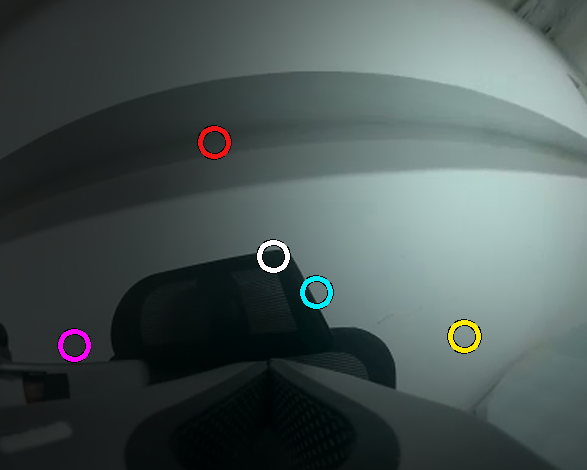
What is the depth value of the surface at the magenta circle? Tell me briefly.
Maybe 346 mm.

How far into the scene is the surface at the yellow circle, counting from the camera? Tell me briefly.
Estimated at 474 mm.

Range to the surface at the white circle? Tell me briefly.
The depth is 367 mm.

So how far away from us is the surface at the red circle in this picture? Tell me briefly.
Roughly 521 mm from the viewpoint.

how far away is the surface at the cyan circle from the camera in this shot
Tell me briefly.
I'd say 460 mm.

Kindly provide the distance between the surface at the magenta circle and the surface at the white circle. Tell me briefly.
About 524 mm.

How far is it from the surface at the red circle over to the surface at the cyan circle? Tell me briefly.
Best guess: 432 mm.

